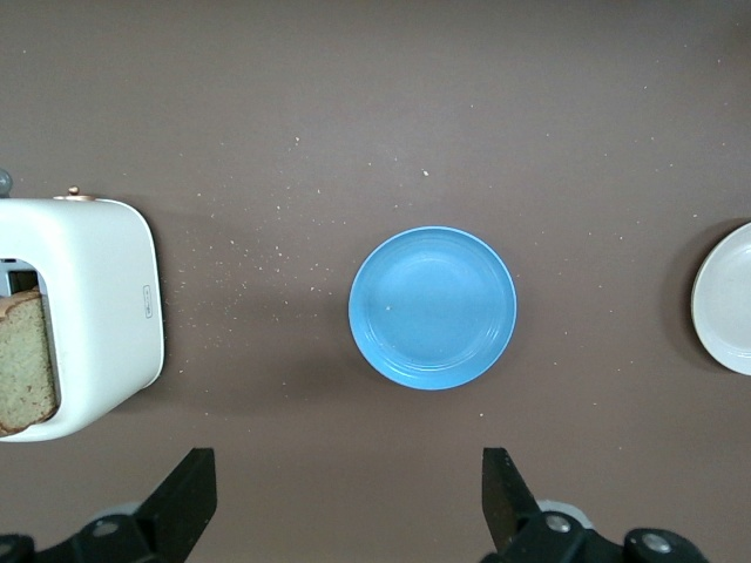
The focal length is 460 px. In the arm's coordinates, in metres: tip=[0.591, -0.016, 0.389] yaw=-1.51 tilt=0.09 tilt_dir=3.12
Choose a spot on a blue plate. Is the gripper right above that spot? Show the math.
Blue plate: at (434, 296)
Where the gripper would land: (373, 280)
Gap right in the image ≈ 0.074 m
Gap up in the image ≈ -0.023 m
Image right, in the arm's axes = (cos(yaw), sin(yaw)) = (cos(-1.51), sin(-1.51)) = (0.061, -0.998)
Image up, in the arm's axes = (-sin(yaw), cos(yaw)) = (0.998, 0.061)
Move = gap right × image right + gap up × image up = 0.074 × (0.061, -0.998) + (-0.023) × (0.998, 0.061) = (-0.018, -0.075) m
New position = tip + move = (0.591, -0.016) + (-0.018, -0.075) = (0.573, -0.091) m
Length of the move = √((-0.018)² + (-0.075)²) = 0.077 m
Lined up (within 0.02 m)? 0.077 ≥ 0.02, so no
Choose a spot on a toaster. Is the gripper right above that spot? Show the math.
Toaster: at (85, 246)
Where the gripper would land: (373, 280)
Gap right in the image ≈ -0.260 m
Gap up in the image ≈ 0.058 m
Image right, in the arm's axes = (cos(yaw), sin(yaw)) = (cos(-1.51), sin(-1.51)) = (0.061, -0.998)
Image up, in the arm's axes = (-sin(yaw), cos(yaw)) = (0.998, 0.061)
Move = gap right × image right + gap up × image up = -0.260 × (0.061, -0.998) + 0.058 × (0.998, 0.061) = (0.042, 0.263) m
New position = tip + move = (0.591, -0.016) + (0.042, 0.263) = (0.633, 0.247) m
Length of the move = √(0.042² + 0.263²) = 0.266 m
Lined up (within 0.02 m)? 0.266 ≥ 0.02, so no
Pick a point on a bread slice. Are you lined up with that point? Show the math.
Bread slice: at (27, 380)
Where the gripper would land: (373, 280)
Gap right in the image ≈ -0.288 m
Gap up in the image ≈ -0.050 m
Image right, in the arm's axes = (cos(yaw), sin(yaw)) = (cos(-1.51), sin(-1.51)) = (0.061, -0.998)
Image up, in the arm's axes = (-sin(yaw), cos(yaw)) = (0.998, 0.061)
Move = gap right × image right + gap up × image up = -0.288 × (0.061, -0.998) + (-0.050) × (0.998, 0.061) = (-0.067, 0.284) m
New position = tip + move = (0.591, -0.016) + (-0.067, 0.284) = (0.524, 0.268) m
Length of the move = √((-0.067)² + 0.284²) = 0.292 m
Lined up (within 0.02 m)? 0.292 ≥ 0.02, so no
